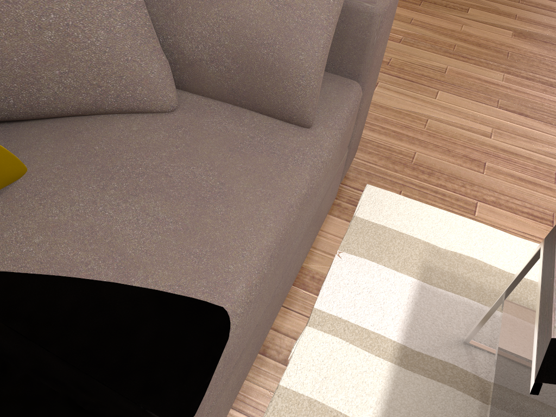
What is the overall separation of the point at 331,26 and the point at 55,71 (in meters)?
0.61

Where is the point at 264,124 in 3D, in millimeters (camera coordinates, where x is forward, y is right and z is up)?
(1195, -33, 210)

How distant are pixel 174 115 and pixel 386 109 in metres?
1.34

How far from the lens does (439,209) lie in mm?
1826

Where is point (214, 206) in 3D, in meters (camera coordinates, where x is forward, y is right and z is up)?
(1.00, -0.13, 0.00)

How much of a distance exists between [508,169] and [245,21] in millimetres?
1423

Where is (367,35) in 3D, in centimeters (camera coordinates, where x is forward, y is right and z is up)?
(132, 25, 47)

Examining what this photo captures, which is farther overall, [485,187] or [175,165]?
[485,187]

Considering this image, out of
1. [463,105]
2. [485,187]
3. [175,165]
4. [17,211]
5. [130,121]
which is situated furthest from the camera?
[463,105]

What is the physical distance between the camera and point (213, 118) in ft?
3.85

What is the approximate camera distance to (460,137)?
2.14 meters

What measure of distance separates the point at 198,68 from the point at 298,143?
11.8 inches

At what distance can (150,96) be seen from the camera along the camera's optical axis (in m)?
1.12

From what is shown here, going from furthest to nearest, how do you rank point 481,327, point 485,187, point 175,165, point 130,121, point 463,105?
point 463,105 > point 485,187 > point 481,327 > point 130,121 > point 175,165

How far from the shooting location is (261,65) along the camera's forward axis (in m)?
1.13

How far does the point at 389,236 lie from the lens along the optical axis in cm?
172

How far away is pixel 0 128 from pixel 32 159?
0.46 ft

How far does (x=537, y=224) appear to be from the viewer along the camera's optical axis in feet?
6.00

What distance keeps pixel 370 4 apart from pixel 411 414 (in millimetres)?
1103

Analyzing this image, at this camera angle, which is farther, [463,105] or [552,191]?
[463,105]

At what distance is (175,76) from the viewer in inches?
47.1

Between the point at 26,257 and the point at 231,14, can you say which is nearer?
the point at 26,257

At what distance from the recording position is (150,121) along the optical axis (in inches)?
44.6
